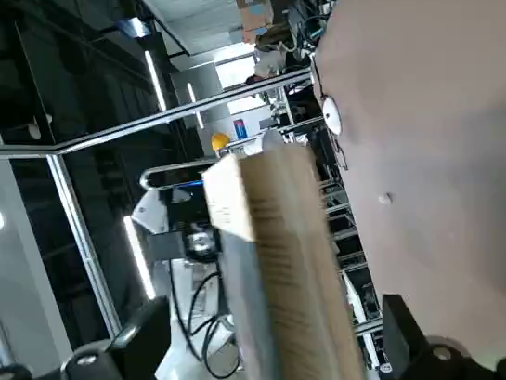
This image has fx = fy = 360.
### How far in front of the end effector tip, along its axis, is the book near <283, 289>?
approx. 39 millimeters

